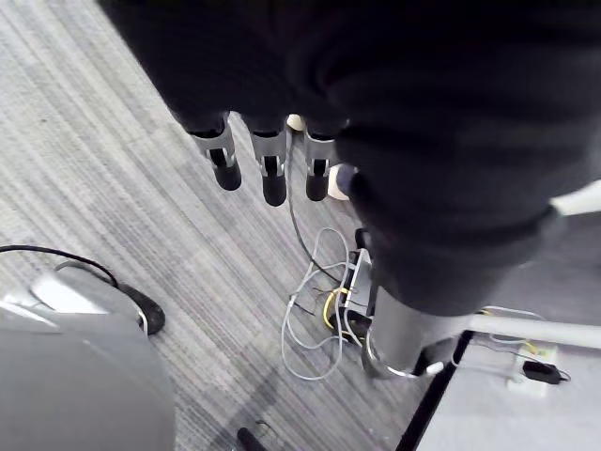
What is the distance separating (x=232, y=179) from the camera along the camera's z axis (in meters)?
0.17

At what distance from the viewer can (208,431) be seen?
0.56 metres

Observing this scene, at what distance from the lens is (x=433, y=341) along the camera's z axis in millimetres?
137

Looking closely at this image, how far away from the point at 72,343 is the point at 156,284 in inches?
17.31

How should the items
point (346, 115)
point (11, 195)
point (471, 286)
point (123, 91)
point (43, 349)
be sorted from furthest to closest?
point (123, 91) > point (11, 195) > point (43, 349) > point (471, 286) > point (346, 115)

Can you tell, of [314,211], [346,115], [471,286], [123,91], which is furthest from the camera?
[314,211]

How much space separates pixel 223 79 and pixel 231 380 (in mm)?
644

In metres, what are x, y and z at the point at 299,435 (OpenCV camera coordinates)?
(-0.021, 0.461, 0.659)

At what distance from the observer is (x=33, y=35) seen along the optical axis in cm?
51.3

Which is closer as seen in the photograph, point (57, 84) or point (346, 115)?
point (346, 115)

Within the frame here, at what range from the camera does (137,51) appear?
6.7cm

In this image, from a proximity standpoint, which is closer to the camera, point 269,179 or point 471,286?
point 471,286

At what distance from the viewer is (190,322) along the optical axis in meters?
0.57

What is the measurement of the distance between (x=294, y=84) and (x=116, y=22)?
0.132 ft

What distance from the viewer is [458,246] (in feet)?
0.22

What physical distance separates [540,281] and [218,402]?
106.9cm

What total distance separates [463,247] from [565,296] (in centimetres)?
112.0

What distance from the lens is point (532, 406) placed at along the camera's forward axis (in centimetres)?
69.5

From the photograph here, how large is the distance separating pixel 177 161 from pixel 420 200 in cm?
65.7

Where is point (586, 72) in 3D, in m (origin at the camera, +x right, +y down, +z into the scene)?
(0.039, -0.023, 0.039)

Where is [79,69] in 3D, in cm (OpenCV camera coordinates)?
(-45.0, -33.0, 54.9)

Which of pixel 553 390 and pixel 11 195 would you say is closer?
pixel 11 195

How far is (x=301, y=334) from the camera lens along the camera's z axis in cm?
69.9
